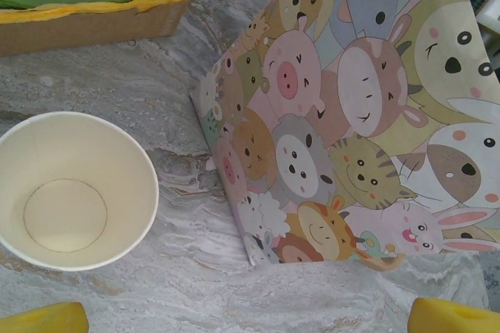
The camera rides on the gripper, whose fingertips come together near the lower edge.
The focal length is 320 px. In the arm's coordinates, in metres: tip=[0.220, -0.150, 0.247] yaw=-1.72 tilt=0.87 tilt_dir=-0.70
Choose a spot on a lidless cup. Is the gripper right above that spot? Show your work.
Lidless cup: at (69, 193)
Where the gripper would land: (108, 293)
Gap right in the image ≈ -0.043 m
Gap up in the image ≈ 0.080 m
Image right, in the arm's axes = (cos(yaw), sin(yaw)) = (cos(-1.72), sin(-1.72)) = (-0.149, -0.989)
Image up, in the arm's axes = (-sin(yaw), cos(yaw)) = (0.989, -0.149)
Move = gap right × image right + gap up × image up = -0.043 × (-0.149, -0.989) + 0.080 × (0.989, -0.149) = (0.086, 0.031) m
New position = tip + move = (0.220, -0.150) + (0.086, 0.031) = (0.306, -0.119) m
Length of the move = √(0.086² + 0.031²) = 0.091 m
Lined up (within 0.02 m)? 0.091 ≥ 0.02, so no
